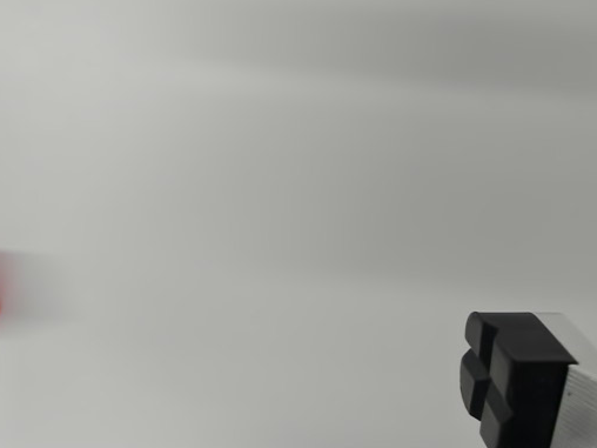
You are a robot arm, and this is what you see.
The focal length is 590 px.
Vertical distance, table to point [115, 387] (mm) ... 0
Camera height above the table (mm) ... 420
